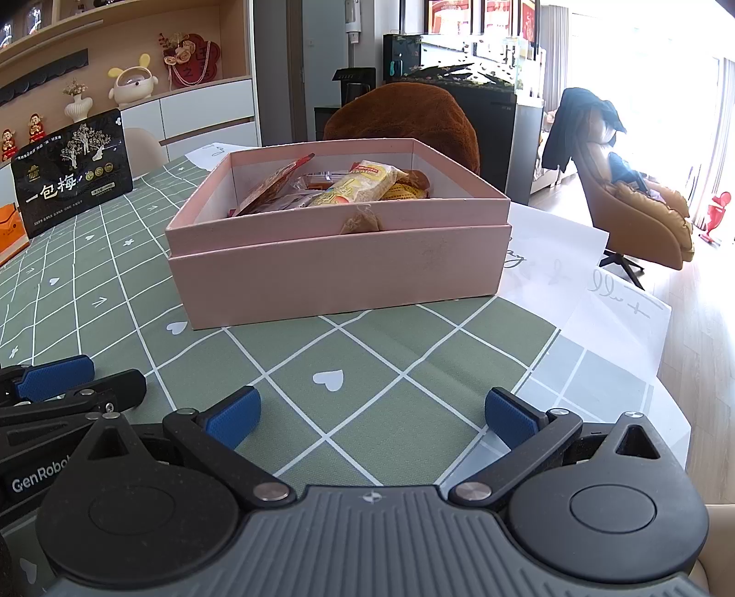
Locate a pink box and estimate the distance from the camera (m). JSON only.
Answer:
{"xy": [340, 271], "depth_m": 0.191}

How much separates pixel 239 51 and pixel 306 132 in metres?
1.910

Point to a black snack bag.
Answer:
(74, 172)

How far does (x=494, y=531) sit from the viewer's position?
0.045 meters

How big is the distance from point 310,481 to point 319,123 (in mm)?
2493

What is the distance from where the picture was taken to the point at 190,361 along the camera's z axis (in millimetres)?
175

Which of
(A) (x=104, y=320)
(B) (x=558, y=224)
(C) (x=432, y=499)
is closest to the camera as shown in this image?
(C) (x=432, y=499)

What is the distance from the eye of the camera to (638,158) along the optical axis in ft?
8.709

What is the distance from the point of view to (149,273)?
25.1 cm

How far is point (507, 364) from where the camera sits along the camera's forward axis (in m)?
0.176

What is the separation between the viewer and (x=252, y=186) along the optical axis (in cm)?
32.8

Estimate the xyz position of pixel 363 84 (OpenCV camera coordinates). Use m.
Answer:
(-0.057, -1.554, 1.995)

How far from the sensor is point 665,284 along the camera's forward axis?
171.1 centimetres

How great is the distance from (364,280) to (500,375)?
93 millimetres

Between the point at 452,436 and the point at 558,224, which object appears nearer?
the point at 452,436

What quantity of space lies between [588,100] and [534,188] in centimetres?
141.3

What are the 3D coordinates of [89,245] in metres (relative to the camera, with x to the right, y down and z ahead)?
(-0.343, -0.078, 0.308)

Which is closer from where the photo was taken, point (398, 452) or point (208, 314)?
point (398, 452)

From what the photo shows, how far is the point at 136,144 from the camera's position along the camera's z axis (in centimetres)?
70.5
